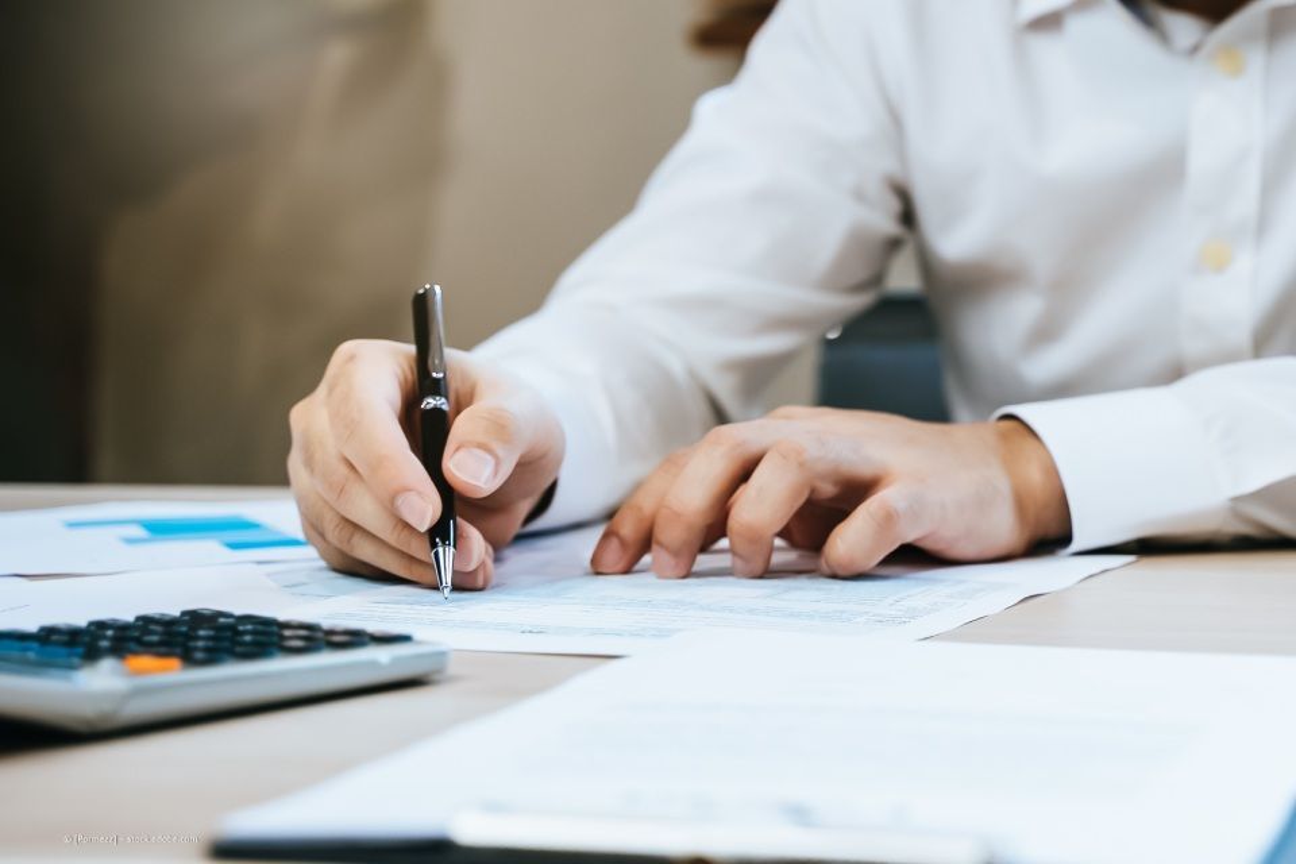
Query: How wide should I open the fingers to get around the black pen? Use millimetres.
Result: 11 mm.
Query: Camera distance of the black pen? Use millimetres.
Result: 875 mm.
